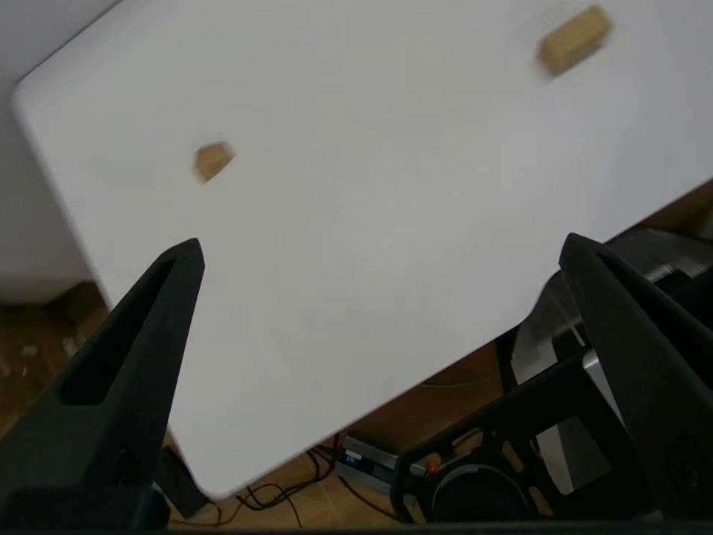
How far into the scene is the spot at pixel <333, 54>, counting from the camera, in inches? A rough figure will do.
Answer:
about 22 in
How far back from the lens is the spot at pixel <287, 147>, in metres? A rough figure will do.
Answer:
about 0.55 m
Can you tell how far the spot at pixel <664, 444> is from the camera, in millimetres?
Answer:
about 84 mm
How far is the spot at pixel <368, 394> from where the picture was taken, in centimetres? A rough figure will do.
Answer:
about 50 cm
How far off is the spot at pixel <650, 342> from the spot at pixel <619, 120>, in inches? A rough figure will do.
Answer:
about 18 in
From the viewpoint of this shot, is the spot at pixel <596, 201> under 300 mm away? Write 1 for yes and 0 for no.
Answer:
0
